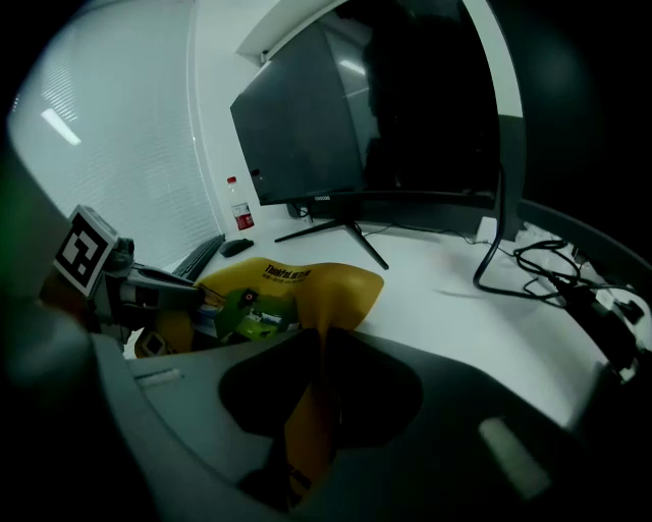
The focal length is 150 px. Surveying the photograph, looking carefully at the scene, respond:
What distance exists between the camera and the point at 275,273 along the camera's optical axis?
0.214 m

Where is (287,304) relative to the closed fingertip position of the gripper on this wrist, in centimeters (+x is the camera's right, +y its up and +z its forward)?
(-3.9, -0.3, 6.9)

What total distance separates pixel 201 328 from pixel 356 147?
35.5 centimetres

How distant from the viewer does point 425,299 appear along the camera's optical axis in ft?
0.556

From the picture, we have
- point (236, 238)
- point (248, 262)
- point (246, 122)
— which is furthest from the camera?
point (236, 238)

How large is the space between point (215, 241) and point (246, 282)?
0.439 metres

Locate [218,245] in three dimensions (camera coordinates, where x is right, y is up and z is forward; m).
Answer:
(-0.398, 0.043, 0.499)

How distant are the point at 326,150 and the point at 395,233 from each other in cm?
23.7

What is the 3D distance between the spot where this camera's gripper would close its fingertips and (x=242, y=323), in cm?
10.8

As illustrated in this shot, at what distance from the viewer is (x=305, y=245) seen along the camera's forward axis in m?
0.378

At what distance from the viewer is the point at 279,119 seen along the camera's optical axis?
0.268 m

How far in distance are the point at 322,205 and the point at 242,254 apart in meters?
0.279

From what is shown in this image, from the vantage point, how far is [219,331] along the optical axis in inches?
6.08

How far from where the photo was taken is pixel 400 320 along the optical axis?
0.153 m

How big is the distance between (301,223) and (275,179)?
0.202 m

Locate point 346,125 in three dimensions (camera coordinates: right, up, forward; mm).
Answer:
(33, 213, 206)

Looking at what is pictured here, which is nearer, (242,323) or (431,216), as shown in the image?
(242,323)

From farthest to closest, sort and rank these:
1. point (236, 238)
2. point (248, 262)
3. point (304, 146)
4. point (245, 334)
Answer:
point (236, 238)
point (304, 146)
point (248, 262)
point (245, 334)

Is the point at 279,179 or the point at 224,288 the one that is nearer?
the point at 224,288

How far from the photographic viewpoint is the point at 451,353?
105 mm

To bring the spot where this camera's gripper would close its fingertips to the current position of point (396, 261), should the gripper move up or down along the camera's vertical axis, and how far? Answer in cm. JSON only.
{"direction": "up", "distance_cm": 4.5}

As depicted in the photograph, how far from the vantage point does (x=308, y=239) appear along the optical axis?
16.24 inches

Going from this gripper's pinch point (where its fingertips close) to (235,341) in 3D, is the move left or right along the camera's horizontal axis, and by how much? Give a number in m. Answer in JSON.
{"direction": "left", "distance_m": 0.096}

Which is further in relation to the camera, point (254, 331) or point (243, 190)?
point (243, 190)

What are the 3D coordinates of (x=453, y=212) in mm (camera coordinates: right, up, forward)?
(261, 91, 258)

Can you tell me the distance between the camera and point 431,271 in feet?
0.691
